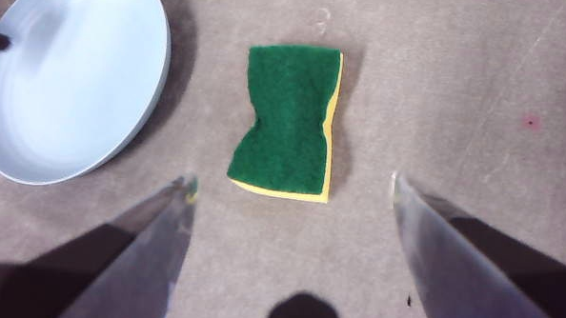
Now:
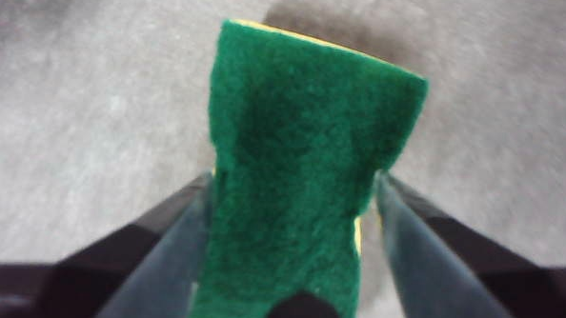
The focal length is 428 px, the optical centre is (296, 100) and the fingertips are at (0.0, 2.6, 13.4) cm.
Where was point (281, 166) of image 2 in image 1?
[281, 98]
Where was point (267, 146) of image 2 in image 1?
[273, 93]
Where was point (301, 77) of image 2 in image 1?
[283, 60]
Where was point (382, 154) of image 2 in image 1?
[326, 86]
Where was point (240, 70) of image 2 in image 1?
[259, 65]
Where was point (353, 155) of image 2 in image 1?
[312, 90]
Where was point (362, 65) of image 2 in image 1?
[308, 48]
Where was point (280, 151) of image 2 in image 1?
[279, 93]
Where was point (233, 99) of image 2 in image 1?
[257, 78]
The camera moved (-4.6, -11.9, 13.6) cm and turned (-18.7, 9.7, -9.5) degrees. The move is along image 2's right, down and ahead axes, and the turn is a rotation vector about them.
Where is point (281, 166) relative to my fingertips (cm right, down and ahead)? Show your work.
In image 1: (281, 98)
Lens distortion: small
Corrected for the turn = (281, 98) rotated by (18.7, -9.7, 9.5) degrees = (217, -58)
Disparity in y = -58 - 166 = -224 px
Pixels from centre = -58 - 100 = -158 px
Depth = (focal length * move down - pixels from centre * move ahead) / disparity = (428 * (-11.9) - (-158) * 13.6) / (-224) = (-5093.2 - (-2148.8)) / (-224) = -2944.4 / (-224) = 13.1 cm
Right of the camera = (x - centre x) * depth / focal length = (281 - 296) * 13.1 / 428 = -0.5 cm
Down from the camera = (y - centre y) * depth / focal length = (166 - 100) * 13.1 / 428 = 2.0 cm
From the fingertips = (right, down, depth) - fingertips = (-0.5, 2.0, 13.1) - (0.0, 2.6, 13.4) = (-0.5, -0.6, -0.3) cm
Between the fingers? yes
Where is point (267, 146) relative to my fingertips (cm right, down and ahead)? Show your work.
In image 1: (273, 93)
Lens distortion: small
Corrected for the turn = (273, 93) rotated by (18.7, -9.7, 9.5) degrees = (209, -65)
Disparity in y = -65 - 146 = -211 px
Pixels from centre = -65 - 100 = -165 px
Depth = (focal length * move down - pixels from centre * move ahead) / disparity = (428 * (-11.9) - (-165) * 13.6) / (-211) = (-5093.2 - (-2244)) / (-211) = -2849.2 / (-211) = 13.5 cm
Right of the camera = (x - centre x) * depth / focal length = (267 - 296) * 13.5 / 428 = -0.9 cm
Down from the camera = (y - centre y) * depth / focal length = (146 - 100) * 13.5 / 428 = 1.5 cm
From the fingertips = (right, down, depth) - fingertips = (-0.9, 1.5, 13.5) - (0.0, 2.6, 13.4) = (-0.9, -1.1, 0.1) cm
Between the fingers? maybe
